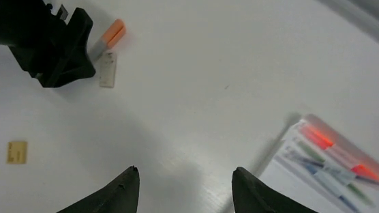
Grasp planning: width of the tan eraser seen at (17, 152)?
approx. 2.8 centimeters
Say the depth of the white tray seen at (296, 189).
approx. 39.6 centimeters
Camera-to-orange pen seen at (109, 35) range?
approx. 40.4 centimeters
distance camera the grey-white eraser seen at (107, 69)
approx. 40.7 centimeters
